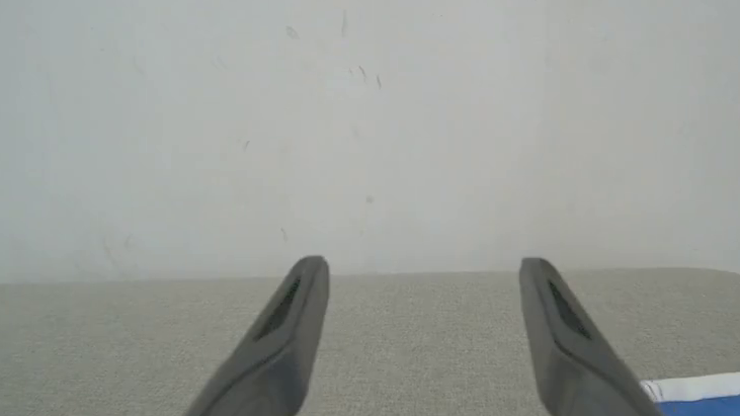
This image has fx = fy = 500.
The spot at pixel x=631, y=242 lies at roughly 25 inches from the camera.
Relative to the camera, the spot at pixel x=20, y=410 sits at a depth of 14 inches.
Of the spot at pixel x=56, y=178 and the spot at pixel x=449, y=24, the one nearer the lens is the spot at pixel x=449, y=24.
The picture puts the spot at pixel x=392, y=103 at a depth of 24 inches.
